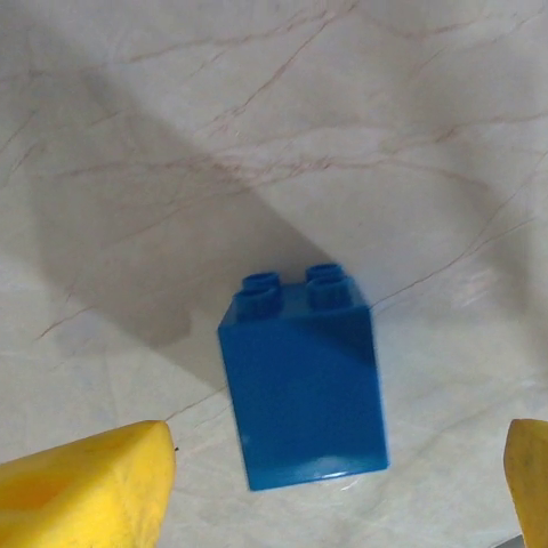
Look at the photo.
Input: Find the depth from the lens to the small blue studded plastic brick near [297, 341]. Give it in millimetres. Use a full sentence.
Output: The distance from the camera to the small blue studded plastic brick near [297, 341] is 91 mm.
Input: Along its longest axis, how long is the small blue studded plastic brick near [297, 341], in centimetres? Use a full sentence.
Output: The true length of the small blue studded plastic brick near [297, 341], not its pixel size, is 4.6 cm.
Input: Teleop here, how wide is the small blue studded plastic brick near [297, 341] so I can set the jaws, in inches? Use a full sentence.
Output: The real-world width of the small blue studded plastic brick near [297, 341] is close to 1.2 in.
